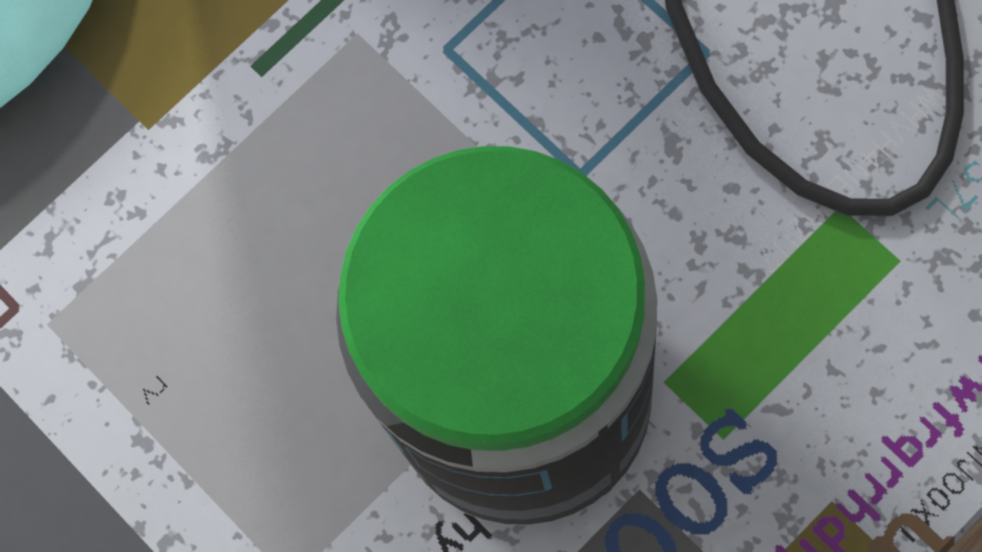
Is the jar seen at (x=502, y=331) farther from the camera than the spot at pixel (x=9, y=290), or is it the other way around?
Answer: spot at pixel (x=9, y=290)
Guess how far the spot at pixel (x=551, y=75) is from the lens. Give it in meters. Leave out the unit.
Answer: 0.633
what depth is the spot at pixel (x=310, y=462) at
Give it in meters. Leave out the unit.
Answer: 0.605
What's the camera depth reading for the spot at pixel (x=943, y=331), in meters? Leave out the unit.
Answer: 0.602
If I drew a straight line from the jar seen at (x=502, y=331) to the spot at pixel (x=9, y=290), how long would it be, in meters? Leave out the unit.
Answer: 0.234
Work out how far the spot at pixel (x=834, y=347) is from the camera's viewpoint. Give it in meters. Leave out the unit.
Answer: 0.603
